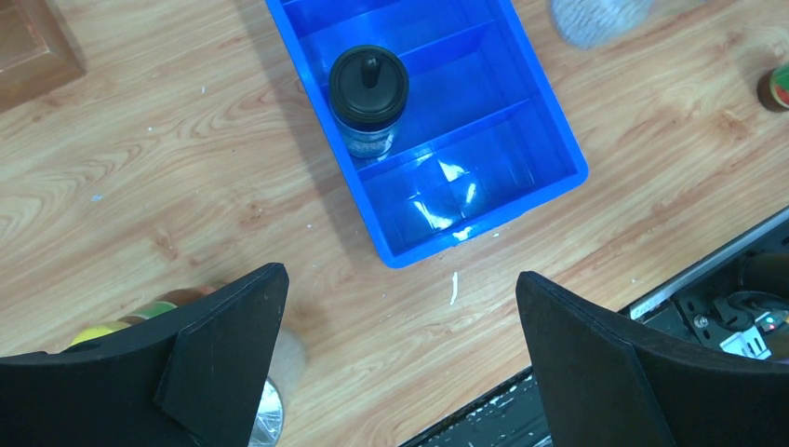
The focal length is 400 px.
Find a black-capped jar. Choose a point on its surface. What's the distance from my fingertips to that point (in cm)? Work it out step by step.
Where the fingertips would meet: at (399, 277), depth ≈ 14.9 cm
Black-capped jar: at (368, 78), depth ≈ 29.2 cm
Forward = object depth - fingertip depth = 29.2 - 14.9 = 14.3 cm
Right of the fingertips ≈ -2.3 cm
Down from the fingertips ≈ -12.7 cm
Distance = √(forward² + right² + down²) = √(14.3² + (-2.3)² + (-12.7)²) = 19.3 cm
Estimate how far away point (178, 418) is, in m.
0.08
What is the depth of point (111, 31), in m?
0.40
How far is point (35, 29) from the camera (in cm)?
34.5
